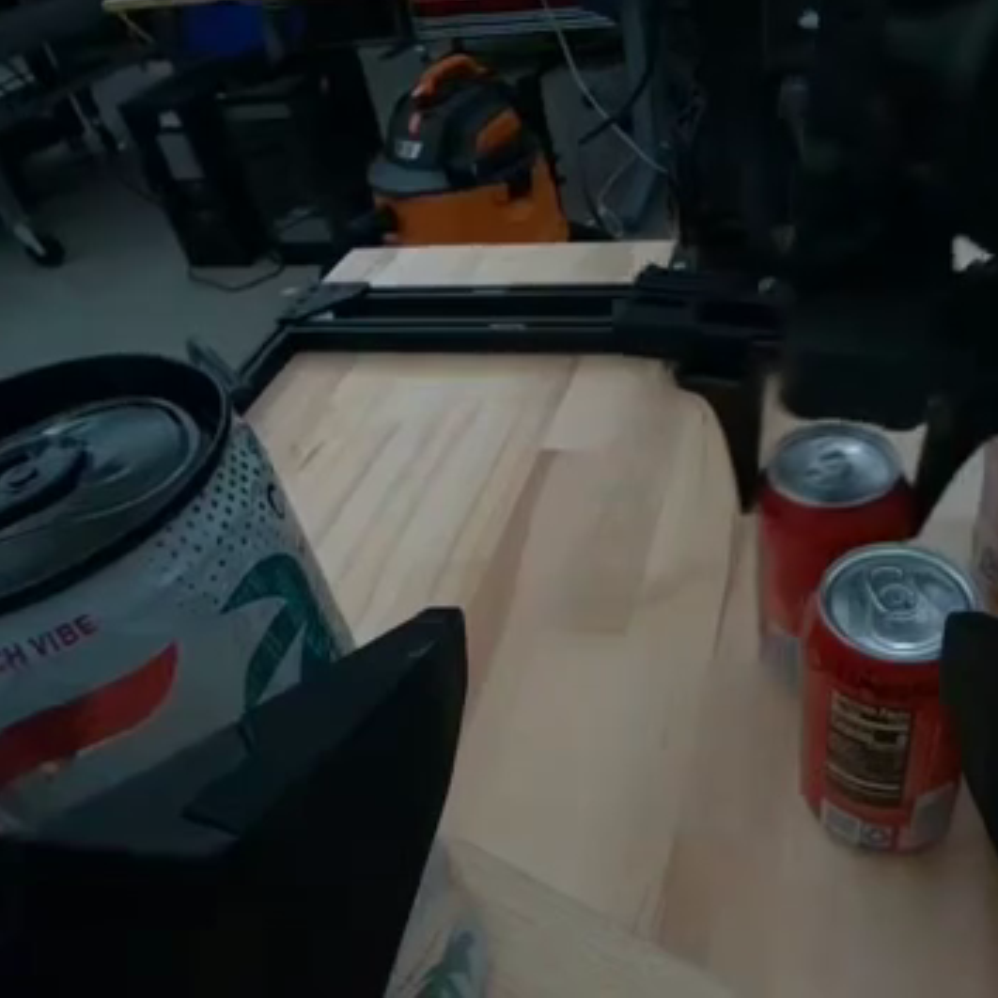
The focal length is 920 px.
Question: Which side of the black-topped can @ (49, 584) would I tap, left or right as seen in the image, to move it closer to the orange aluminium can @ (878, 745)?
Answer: left

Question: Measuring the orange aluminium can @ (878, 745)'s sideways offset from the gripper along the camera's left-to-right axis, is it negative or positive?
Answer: positive

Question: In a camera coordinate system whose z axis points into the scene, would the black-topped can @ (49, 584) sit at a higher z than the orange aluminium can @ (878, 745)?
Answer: no

